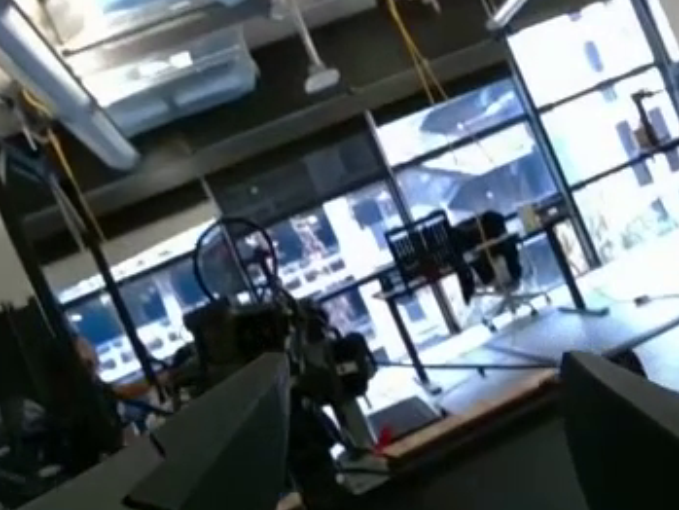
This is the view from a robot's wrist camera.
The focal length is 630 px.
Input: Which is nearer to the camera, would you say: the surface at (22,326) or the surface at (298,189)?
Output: the surface at (22,326)
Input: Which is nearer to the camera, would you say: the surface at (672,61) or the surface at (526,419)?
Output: the surface at (526,419)
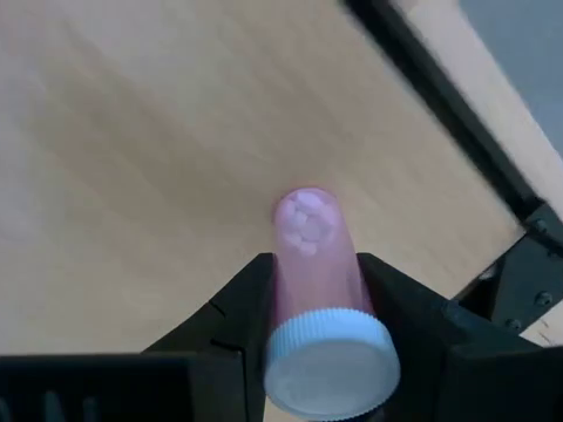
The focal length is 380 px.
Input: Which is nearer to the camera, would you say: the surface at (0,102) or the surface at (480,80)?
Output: the surface at (0,102)
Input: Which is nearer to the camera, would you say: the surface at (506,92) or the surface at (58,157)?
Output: the surface at (58,157)
